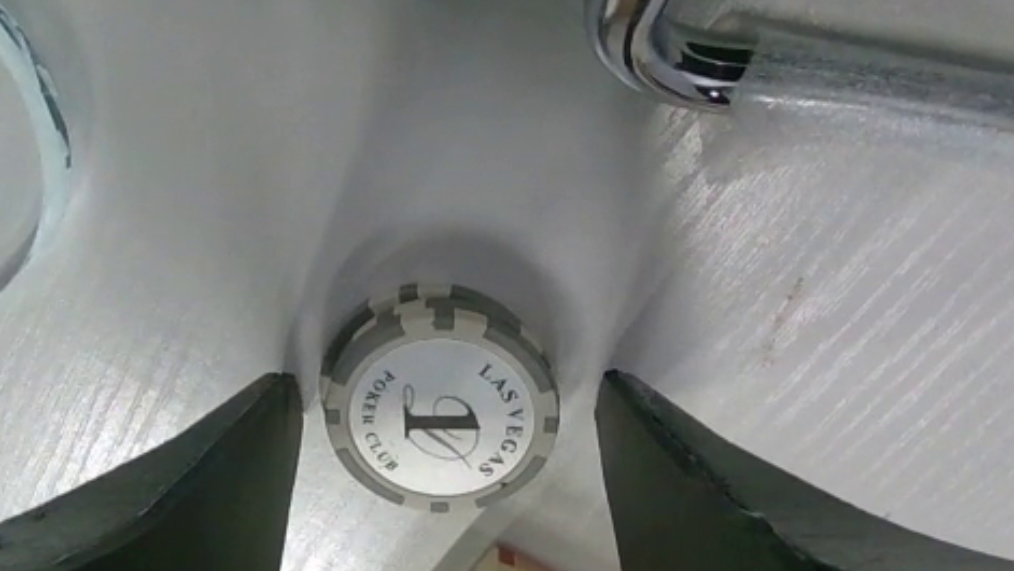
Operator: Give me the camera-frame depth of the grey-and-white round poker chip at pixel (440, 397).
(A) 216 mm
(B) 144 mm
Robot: (B)
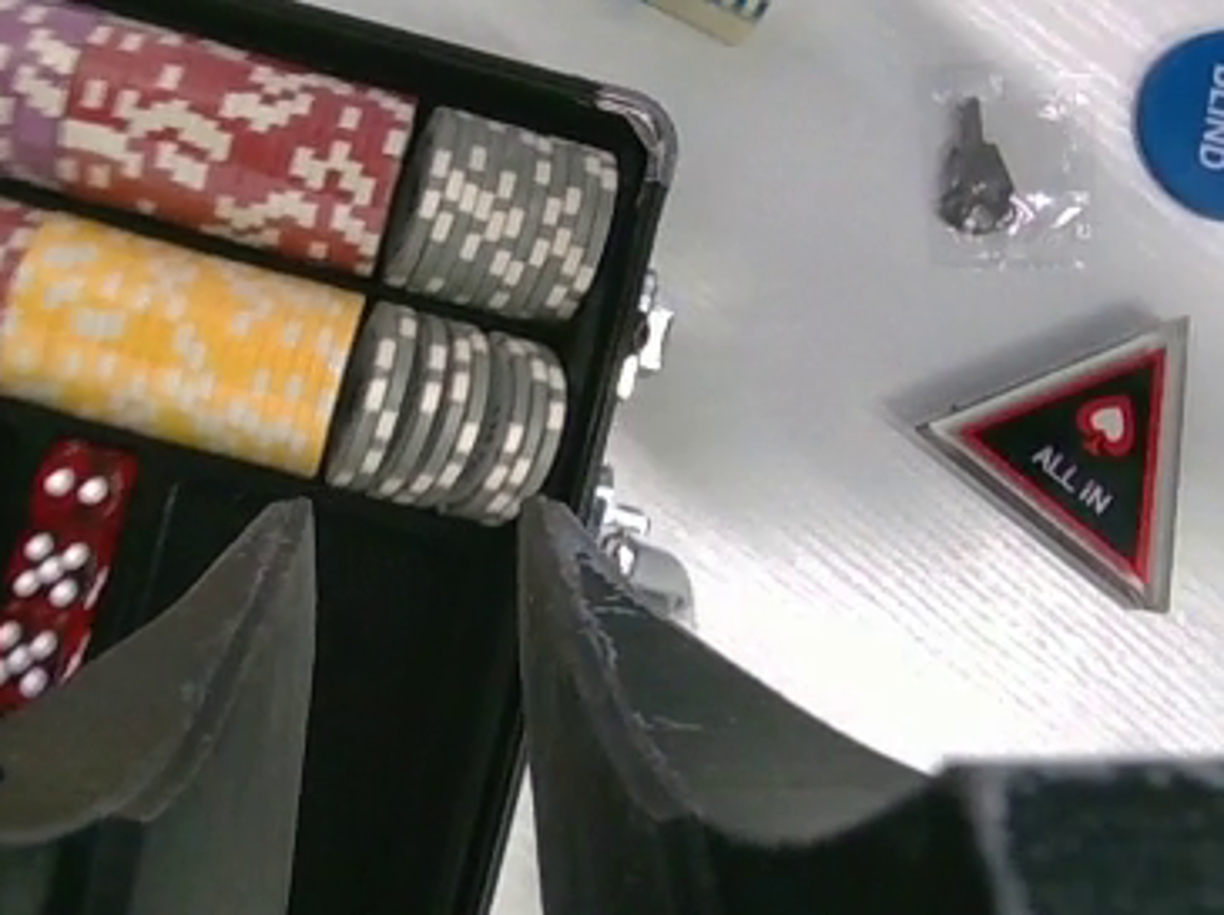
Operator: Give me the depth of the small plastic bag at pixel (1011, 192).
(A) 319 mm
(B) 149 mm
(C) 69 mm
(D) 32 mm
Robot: (A)
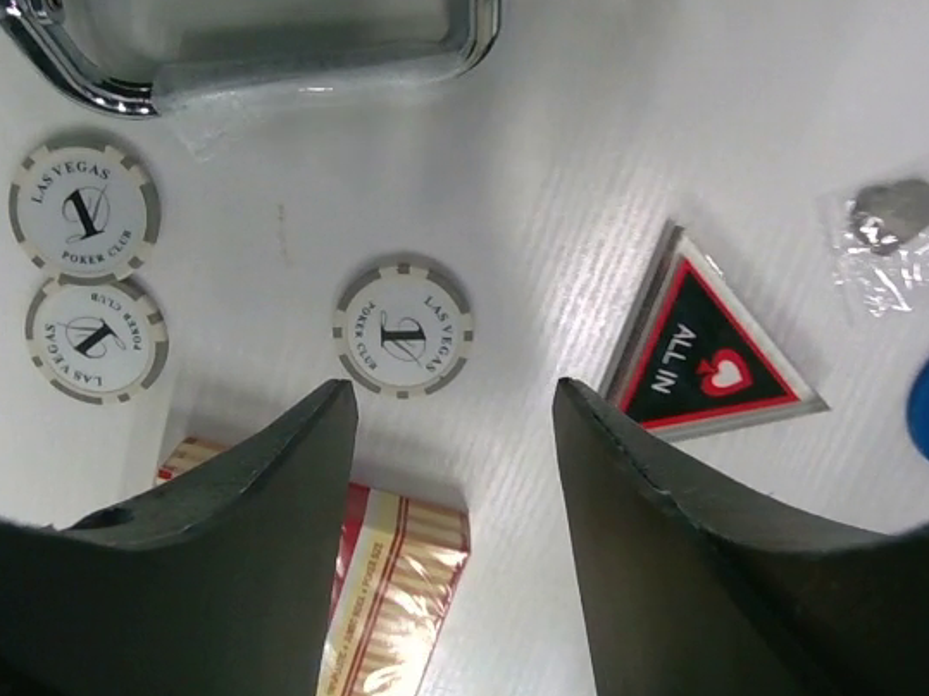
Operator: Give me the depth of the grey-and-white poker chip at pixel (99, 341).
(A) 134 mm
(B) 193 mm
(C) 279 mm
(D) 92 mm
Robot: (B)
